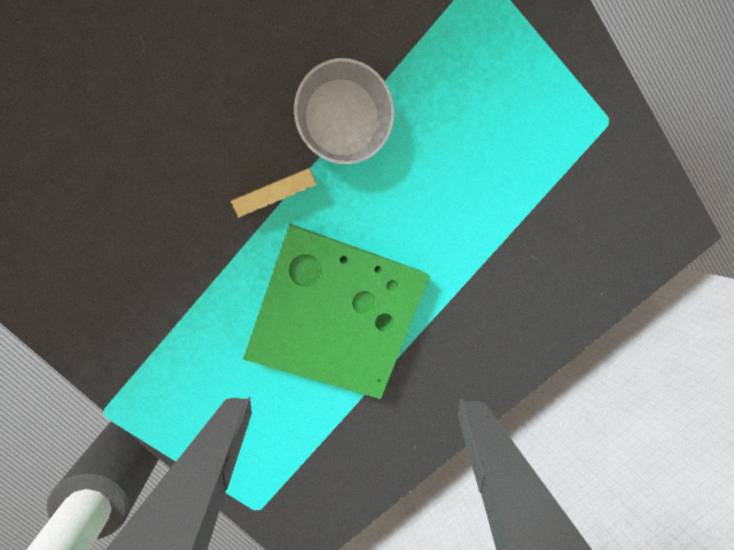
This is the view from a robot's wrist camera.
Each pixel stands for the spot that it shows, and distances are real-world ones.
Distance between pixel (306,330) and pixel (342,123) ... 24 centimeters
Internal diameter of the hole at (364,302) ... 3 centimeters
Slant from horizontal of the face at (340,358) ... 0°
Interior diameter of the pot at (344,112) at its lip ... 10 centimeters
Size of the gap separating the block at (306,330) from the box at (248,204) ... 3 centimeters
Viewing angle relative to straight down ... 14°
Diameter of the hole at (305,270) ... 4 centimeters
